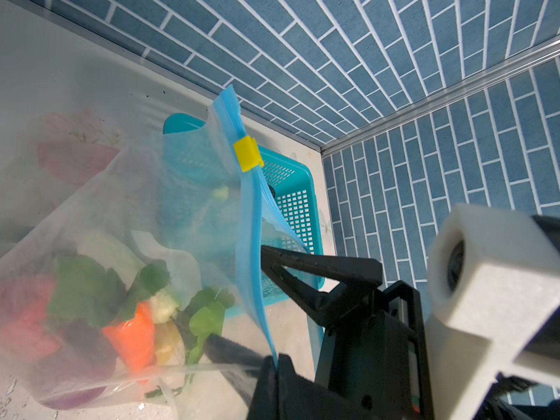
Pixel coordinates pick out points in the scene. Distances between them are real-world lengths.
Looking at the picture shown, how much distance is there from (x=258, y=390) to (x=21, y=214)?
1.144ft

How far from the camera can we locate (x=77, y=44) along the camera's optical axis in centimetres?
34.8

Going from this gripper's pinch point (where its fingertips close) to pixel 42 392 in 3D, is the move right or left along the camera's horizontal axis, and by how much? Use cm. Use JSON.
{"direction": "left", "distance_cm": 24.1}

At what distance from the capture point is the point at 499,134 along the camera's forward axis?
2.069ft

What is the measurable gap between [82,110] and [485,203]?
87.7 cm

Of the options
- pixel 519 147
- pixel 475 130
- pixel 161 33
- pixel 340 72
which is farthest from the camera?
pixel 475 130

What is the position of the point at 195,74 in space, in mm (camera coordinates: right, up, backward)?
(-172, 252, -491)

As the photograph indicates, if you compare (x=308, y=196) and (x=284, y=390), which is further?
(x=308, y=196)

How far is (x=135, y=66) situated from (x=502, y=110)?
835 millimetres

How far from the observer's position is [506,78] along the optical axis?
0.630m

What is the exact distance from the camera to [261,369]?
8.2cm

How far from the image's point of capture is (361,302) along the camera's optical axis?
0.132 metres

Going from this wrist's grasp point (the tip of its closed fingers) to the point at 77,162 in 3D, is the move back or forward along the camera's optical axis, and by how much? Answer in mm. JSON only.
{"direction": "forward", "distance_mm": 224}

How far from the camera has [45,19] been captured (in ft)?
1.102

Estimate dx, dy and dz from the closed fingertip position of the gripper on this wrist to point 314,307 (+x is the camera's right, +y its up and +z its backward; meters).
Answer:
(0.023, 0.003, -0.049)

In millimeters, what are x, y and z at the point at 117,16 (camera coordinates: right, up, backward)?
(-242, 268, -369)

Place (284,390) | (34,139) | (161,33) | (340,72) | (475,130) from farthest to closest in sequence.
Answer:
(475,130) > (340,72) > (161,33) > (34,139) > (284,390)

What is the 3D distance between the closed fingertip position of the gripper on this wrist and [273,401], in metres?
0.024

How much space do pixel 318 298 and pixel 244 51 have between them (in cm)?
46.2

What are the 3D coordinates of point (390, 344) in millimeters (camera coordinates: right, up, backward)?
(51, -59, -106)

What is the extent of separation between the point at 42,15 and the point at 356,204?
827 mm

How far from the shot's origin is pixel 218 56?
0.460 meters

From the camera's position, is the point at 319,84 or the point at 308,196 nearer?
the point at 308,196

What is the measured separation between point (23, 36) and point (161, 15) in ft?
0.567

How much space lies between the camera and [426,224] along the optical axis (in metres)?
0.718

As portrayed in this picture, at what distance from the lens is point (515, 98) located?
2.028ft

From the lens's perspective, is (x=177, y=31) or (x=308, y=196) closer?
(x=177, y=31)
